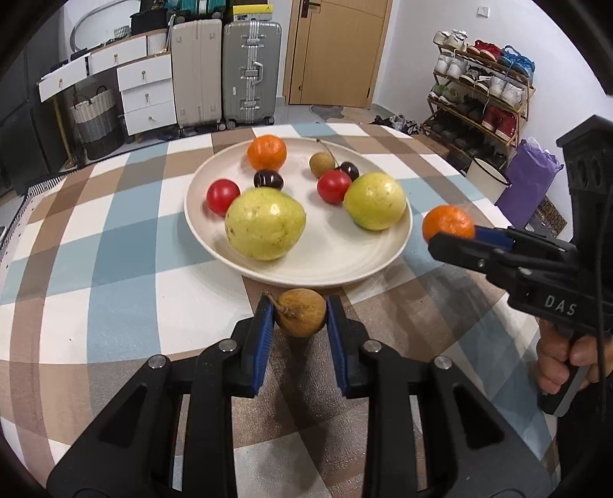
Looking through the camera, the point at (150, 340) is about 11.9 centimeters away.
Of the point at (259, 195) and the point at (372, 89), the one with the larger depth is the point at (372, 89).
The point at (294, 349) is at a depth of 13.1 centimeters.
